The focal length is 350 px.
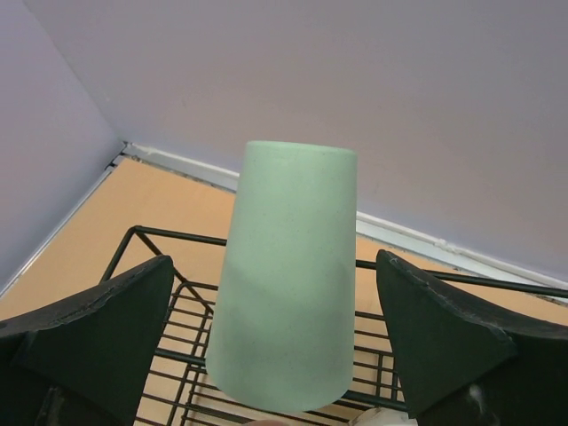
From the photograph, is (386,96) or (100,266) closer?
(386,96)

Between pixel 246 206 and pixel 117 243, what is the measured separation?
1.455 ft

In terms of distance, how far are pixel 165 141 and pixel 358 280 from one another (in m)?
0.404

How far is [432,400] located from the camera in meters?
0.092

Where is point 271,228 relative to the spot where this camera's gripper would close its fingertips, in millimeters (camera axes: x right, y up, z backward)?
(-2, 13, -27)

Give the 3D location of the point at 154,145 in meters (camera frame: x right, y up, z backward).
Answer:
(-0.241, 0.129, -0.643)

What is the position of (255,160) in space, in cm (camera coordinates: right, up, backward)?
(-1.6, 2.9, -18.5)

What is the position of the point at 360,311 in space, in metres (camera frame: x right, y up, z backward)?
(0.097, -0.124, -0.453)

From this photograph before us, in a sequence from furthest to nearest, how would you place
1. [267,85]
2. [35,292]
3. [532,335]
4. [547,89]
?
[35,292], [267,85], [547,89], [532,335]

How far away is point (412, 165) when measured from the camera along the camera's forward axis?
0.419 metres

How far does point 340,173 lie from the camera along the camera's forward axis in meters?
0.176

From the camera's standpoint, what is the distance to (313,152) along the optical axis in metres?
0.174

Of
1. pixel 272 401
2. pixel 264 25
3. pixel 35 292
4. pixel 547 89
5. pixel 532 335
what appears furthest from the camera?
pixel 35 292

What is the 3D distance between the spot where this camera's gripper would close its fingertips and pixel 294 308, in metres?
0.034

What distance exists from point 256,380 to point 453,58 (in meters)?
0.293

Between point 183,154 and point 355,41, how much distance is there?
0.399 meters

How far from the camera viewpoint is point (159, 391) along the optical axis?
42.4 cm

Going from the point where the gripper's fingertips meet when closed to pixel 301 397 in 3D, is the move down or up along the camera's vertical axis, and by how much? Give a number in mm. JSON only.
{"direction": "down", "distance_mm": 65}

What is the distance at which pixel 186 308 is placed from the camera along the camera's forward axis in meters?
0.481

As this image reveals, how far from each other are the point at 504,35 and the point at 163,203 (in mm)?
505

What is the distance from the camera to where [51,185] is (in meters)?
0.589

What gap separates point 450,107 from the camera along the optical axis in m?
0.334

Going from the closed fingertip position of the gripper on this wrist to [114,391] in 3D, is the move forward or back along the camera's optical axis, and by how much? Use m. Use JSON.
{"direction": "back", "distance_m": 0.051}

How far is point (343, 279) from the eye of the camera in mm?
177

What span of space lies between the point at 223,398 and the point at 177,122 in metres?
0.400

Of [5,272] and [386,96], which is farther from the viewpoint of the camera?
[5,272]

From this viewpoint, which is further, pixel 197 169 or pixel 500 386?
pixel 197 169
